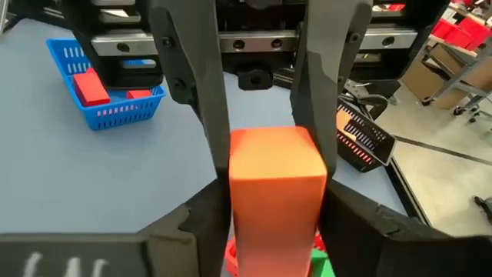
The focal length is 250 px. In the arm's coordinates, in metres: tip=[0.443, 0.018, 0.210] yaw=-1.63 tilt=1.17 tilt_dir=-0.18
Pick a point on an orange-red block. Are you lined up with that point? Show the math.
Orange-red block: pixel (277, 168)
Going straight down, the gripper lands at: (270, 182)
Offset right in the picture ≈ -0.008 m (measured in the arm's xy plane; from this camera angle, the point appears right of the landing spot)
Offset up in the picture ≈ -0.015 m (measured in the arm's xy plane; from this camera angle, the point appears above the landing spot)
Picture right, in the arm's axes = (cos(yaw), sin(yaw)) = (cos(-1.63), sin(-1.63)) = (-0.059, -0.998)
Picture up, in the arm's axes = (-sin(yaw), cos(yaw)) = (0.998, -0.059)
Move = offset right × picture right + offset up × picture up = -0.008 × (-0.059, -0.998) + (-0.015) × (0.998, -0.059) = (-0.014, 0.009) m
Goal = tip + move = (0.443, 0.018) + (-0.014, 0.009) = (0.429, 0.027) m
Length of the move = √((-0.014)² + 0.009²) = 0.017 m
Lined up (within 0.02 m)? 0.017 < 0.02, so yes
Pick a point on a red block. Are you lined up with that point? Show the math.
Red block: pixel (93, 95)
Going straight down, the gripper lands at: (270, 182)
Offset right in the picture ≈ -0.181 m
Offset up in the picture ≈ 0.215 m
Picture right, in the arm's axes = (cos(yaw), sin(yaw)) = (cos(-1.63), sin(-1.63)) = (-0.059, -0.998)
Picture up, in the arm's axes = (-sin(yaw), cos(yaw)) = (0.998, -0.059)
Move = offset right × picture right + offset up × picture up = -0.181 × (-0.059, -0.998) + 0.215 × (0.998, -0.059) = (0.225, 0.168) m
Goal = tip + move = (0.443, 0.018) + (0.225, 0.168) = (0.668, 0.186) m
Length of the move = √(0.225² + 0.168²) = 0.281 m
Lined up (within 0.02 m)? 0.281 ≥ 0.02, so no
